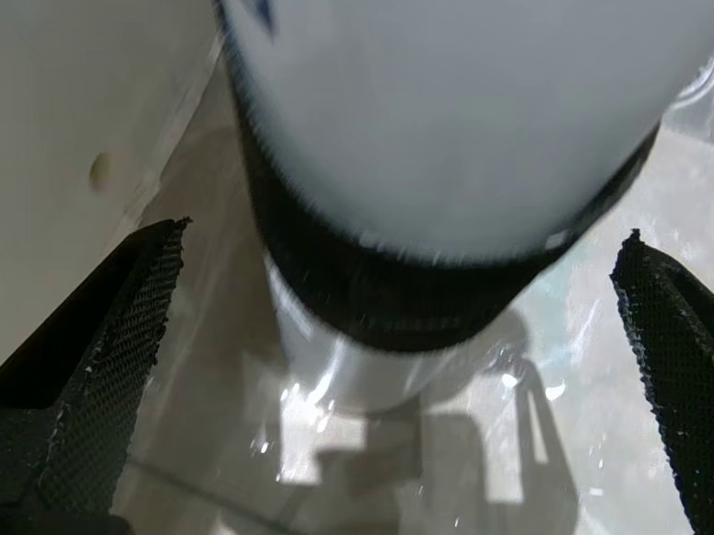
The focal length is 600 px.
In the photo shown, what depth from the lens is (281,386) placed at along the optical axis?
0.239 metres

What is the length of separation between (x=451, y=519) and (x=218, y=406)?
0.331 feet

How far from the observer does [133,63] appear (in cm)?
24.6

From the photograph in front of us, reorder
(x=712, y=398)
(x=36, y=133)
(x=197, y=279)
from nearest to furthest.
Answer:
1. (x=712, y=398)
2. (x=36, y=133)
3. (x=197, y=279)

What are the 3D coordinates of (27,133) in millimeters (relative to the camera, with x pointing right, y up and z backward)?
(-114, 47, -199)

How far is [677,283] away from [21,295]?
0.220 m

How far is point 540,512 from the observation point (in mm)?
225

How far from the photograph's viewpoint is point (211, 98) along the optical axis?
11.43 inches

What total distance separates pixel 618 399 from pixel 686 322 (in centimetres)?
15.9

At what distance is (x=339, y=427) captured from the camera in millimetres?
233

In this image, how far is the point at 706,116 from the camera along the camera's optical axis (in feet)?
0.933

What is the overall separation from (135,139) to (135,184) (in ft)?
0.070

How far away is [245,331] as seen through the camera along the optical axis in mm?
244

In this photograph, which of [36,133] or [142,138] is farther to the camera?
[142,138]

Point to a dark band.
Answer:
[413,302]

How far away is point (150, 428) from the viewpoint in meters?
0.226

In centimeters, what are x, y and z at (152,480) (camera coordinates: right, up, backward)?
(-7.9, -8.2, -22.2)
